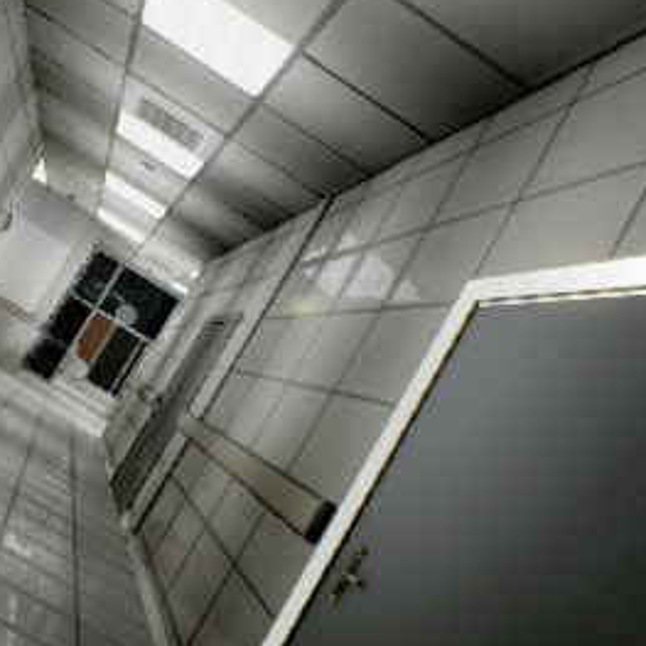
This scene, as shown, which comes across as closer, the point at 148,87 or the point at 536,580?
the point at 536,580

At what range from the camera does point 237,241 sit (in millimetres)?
9959

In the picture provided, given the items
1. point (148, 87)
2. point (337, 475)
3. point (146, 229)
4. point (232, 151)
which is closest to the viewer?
point (337, 475)

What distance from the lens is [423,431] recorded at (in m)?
2.93

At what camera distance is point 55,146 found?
1025 centimetres

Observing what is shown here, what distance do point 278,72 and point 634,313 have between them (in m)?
3.37

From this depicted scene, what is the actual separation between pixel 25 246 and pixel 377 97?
1099cm

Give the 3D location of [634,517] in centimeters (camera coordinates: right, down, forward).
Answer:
(66, 43, 187)

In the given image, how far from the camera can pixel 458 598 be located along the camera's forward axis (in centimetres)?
222

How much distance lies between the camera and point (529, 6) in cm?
341

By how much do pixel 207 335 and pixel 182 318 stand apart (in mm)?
3041

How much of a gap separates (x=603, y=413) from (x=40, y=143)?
982cm

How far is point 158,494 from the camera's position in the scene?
6.15 m

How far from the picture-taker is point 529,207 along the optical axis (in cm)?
329

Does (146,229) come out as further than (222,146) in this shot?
Yes

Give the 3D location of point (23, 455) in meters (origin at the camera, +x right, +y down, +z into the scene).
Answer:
(-2.82, 1.24, 6.96)

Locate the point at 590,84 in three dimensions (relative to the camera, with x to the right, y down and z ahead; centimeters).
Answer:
(105, -98, 346)

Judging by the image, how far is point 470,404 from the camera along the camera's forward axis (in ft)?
9.06

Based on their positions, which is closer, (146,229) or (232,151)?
(232,151)

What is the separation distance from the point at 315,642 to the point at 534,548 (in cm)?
99

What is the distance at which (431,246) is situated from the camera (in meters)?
4.00

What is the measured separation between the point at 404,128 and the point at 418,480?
276 cm

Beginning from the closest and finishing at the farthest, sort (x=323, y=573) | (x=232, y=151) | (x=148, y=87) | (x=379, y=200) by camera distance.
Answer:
(x=323, y=573)
(x=379, y=200)
(x=148, y=87)
(x=232, y=151)
